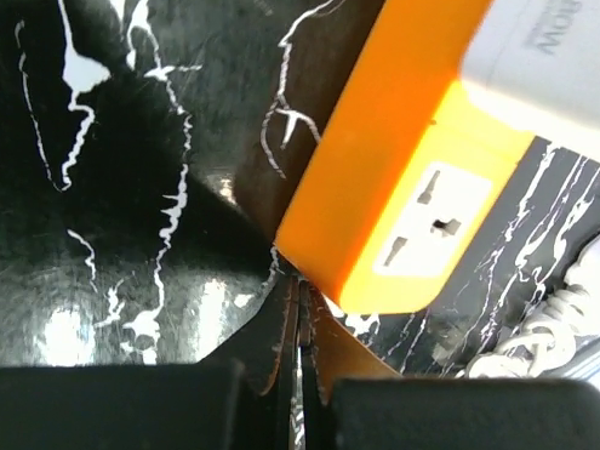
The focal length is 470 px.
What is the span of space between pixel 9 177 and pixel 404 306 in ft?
0.351

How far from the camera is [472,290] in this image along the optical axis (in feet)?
0.826

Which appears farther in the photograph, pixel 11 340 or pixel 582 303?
pixel 582 303

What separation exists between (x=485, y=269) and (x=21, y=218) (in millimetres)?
217

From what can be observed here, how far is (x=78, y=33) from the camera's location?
87 millimetres

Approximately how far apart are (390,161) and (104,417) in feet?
0.309

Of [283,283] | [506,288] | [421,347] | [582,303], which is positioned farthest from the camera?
[582,303]

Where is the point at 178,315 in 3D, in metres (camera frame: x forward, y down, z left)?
(0.138, 0.027, 0.035)

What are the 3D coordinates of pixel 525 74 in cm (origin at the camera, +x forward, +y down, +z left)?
(9.3, -3.0, -4.5)

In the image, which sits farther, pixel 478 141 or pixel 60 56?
pixel 478 141

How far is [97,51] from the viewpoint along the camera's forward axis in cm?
9.0

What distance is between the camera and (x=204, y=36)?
0.100 metres

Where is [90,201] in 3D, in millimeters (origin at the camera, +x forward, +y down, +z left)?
(105, -5, 46)

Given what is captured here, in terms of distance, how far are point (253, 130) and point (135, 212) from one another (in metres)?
0.035

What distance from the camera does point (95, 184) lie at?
0.103 m

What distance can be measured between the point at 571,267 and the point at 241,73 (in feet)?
0.999

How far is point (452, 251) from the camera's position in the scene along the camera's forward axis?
0.144 meters

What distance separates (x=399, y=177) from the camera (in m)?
0.113

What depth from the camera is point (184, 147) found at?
0.364ft

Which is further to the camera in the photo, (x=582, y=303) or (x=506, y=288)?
(x=582, y=303)

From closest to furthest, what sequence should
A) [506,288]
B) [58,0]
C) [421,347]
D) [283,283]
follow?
[58,0], [283,283], [421,347], [506,288]

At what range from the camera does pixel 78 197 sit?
10.3 cm
